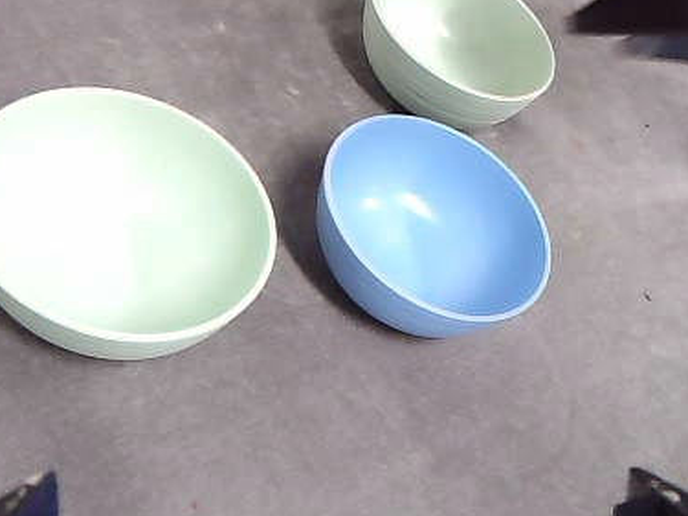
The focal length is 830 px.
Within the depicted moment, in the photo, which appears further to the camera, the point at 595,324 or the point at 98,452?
the point at 595,324

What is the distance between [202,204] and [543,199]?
0.267 metres

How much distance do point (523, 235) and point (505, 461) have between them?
127 mm

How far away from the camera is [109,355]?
353 millimetres

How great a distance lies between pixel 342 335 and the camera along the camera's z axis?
1.467 ft

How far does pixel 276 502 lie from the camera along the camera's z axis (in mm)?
374

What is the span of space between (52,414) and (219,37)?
285 millimetres

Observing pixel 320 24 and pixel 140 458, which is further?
pixel 320 24

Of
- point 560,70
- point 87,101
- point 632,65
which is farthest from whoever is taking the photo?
point 632,65

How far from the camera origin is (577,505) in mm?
440

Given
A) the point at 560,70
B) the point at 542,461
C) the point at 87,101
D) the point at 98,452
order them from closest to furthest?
the point at 98,452
the point at 87,101
the point at 542,461
the point at 560,70

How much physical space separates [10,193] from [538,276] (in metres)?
0.264

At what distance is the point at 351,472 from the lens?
39.8 cm

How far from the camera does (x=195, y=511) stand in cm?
35.6

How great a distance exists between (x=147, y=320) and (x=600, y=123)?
0.427 m

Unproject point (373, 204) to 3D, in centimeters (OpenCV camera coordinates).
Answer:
(1.7, -3.1, 49.2)

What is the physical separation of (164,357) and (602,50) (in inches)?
20.10

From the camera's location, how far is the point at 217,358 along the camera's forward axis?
0.408m

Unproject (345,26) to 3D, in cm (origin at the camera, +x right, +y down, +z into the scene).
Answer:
(0.1, -16.3, 61.0)

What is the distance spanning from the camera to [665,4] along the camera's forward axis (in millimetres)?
454

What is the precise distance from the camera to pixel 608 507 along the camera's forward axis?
44.7cm

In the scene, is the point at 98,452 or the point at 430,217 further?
the point at 430,217

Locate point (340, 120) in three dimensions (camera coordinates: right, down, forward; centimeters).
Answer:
(-0.2, -8.9, 55.0)
